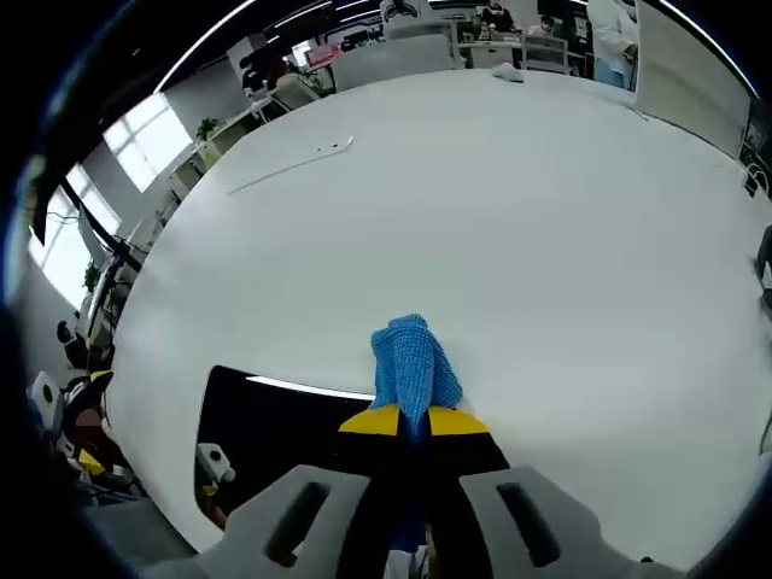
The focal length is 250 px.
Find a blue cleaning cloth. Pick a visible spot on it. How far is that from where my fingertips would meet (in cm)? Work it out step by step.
Where the fingertips would meet: pixel (420, 395), depth ≈ 12.8 cm
Blue cleaning cloth: pixel (414, 373), depth ≈ 10.2 cm
Ahead = object depth - fingertip depth = 10.2 - 12.8 = -2.6 cm
Right of the fingertips ≈ -0.5 cm
Down from the fingertips ≈ -2.1 cm
Straight-line distance = √(ahead² + right² + down²) = √((-2.6)² + (-0.5)² + (-2.1)²) = 3.4 cm
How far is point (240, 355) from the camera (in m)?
0.193
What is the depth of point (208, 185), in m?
0.586
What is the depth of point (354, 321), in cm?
18.5
